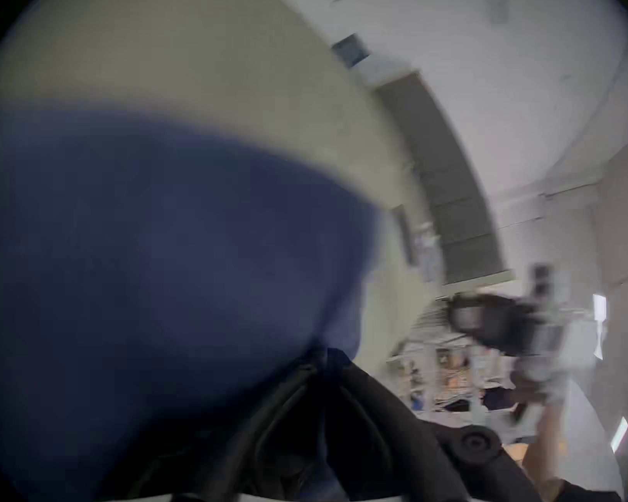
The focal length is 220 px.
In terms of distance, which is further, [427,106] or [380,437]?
[427,106]

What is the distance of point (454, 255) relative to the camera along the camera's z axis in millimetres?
763

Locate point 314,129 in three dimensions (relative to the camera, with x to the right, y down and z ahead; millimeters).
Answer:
(-1, -140, 229)

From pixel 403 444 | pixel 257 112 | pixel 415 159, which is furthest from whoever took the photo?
pixel 415 159

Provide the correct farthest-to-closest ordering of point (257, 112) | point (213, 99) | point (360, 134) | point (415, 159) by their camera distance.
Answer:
point (415, 159)
point (360, 134)
point (257, 112)
point (213, 99)

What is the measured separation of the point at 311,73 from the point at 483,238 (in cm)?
83.7

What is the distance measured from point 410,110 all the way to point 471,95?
0.931 metres

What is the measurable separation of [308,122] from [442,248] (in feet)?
2.582

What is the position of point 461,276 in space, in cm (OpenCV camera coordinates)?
(58.5, 9.7, 73.9)

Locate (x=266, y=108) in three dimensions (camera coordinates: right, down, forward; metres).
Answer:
(-0.044, -0.128, 0.168)

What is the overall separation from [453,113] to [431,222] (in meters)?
1.363

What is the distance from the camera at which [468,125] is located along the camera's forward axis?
145.7 cm

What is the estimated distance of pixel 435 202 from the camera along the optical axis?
2.655 ft

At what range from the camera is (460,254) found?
75.2 cm

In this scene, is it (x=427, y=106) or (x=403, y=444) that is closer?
(x=403, y=444)

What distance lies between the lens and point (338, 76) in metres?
0.374

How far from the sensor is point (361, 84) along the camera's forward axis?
0.545 m

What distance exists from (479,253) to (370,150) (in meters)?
0.667

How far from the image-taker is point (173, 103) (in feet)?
0.322

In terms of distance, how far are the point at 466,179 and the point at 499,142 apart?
1.742 metres

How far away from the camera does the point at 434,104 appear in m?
0.800

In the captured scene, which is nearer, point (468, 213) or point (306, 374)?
point (306, 374)

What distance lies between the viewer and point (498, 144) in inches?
61.55
